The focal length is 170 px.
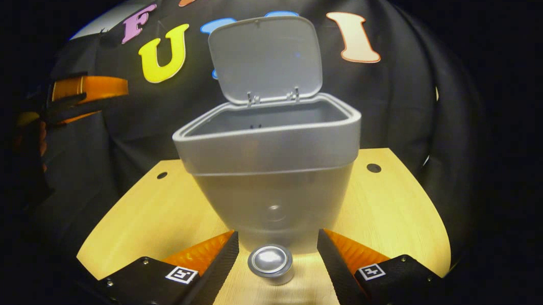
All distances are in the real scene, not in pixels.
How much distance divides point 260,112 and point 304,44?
17.4 centimetres

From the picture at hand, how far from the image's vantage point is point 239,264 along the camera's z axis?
25.0 cm

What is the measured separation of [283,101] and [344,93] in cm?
34.0

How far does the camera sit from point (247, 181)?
0.515 feet

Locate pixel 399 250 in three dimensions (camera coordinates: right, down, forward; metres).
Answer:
(0.272, 0.230, 0.203)

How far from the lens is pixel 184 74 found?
0.49 m

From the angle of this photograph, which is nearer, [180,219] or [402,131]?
[180,219]

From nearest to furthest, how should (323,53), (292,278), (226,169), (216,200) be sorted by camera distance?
(226,169) → (216,200) → (292,278) → (323,53)

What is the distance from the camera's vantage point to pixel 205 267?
74 mm

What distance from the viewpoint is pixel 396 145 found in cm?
56.0

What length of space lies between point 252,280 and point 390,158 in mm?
638

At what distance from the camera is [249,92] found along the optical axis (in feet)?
0.94

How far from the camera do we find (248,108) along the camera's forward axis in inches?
11.41

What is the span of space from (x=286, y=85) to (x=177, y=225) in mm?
464

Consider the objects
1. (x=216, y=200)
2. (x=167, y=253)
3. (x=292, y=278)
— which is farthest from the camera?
(x=167, y=253)

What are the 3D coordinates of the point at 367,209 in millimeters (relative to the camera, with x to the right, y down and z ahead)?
(242, 158, 335)

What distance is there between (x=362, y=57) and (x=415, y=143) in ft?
1.58

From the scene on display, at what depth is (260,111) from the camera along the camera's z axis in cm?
29.8

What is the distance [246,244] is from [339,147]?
248mm

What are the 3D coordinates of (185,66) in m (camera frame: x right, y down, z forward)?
(-0.325, -0.377, 0.470)

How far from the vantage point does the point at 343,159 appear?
0.14 metres

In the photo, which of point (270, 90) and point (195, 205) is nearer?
point (270, 90)

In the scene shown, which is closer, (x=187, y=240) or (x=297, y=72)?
(x=297, y=72)
